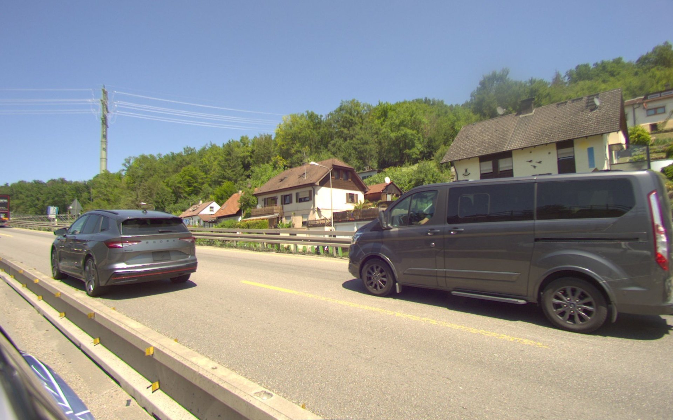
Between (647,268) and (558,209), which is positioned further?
(558,209)

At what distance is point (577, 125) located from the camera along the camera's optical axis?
29046 millimetres

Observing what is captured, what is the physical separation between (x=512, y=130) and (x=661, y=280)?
3436cm

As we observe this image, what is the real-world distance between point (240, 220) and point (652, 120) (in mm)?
59441

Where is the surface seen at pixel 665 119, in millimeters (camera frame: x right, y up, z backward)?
(43612, 11298, -45669)

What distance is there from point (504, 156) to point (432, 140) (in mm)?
45351

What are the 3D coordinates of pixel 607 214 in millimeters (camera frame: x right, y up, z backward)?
(3326, -59, -4212)

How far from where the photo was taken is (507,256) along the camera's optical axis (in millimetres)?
4783

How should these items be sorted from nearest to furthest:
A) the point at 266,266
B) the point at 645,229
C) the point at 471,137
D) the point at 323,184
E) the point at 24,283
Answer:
the point at 645,229, the point at 24,283, the point at 266,266, the point at 471,137, the point at 323,184

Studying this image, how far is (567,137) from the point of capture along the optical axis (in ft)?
93.2

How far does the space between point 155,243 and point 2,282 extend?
18.3ft

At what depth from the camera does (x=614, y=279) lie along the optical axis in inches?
158

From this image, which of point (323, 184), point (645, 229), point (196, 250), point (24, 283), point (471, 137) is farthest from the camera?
point (323, 184)

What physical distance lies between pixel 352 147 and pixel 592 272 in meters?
73.6

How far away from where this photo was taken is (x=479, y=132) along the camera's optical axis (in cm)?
3720

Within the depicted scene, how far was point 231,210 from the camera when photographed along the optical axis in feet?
189

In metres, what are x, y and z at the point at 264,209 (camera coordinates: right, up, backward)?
(-9.20, -0.02, -47.86)

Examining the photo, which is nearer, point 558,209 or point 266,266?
point 558,209

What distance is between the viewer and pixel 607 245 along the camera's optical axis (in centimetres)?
409

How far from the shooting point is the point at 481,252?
5.02 meters

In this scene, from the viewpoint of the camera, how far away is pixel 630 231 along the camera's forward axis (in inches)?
155

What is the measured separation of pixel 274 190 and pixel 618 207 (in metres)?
43.2

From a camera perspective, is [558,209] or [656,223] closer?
[656,223]
